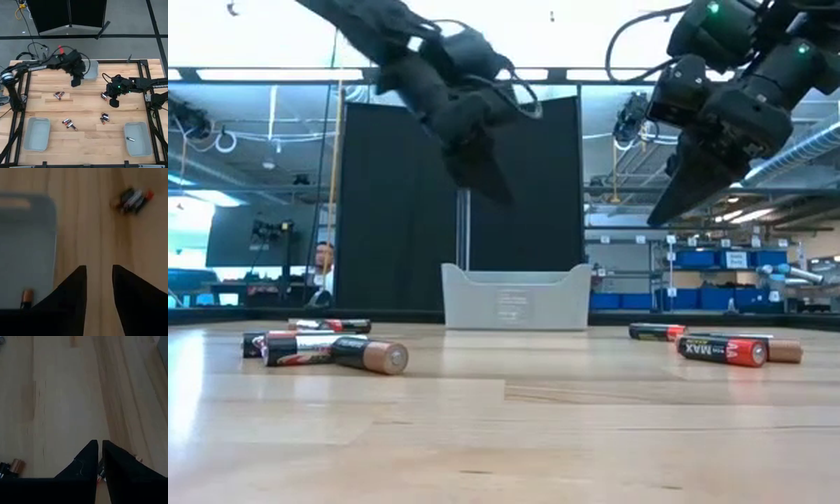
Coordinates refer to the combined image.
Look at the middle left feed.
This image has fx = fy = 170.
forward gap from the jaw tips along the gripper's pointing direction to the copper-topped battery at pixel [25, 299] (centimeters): 9.6
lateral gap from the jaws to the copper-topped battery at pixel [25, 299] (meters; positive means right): -0.092
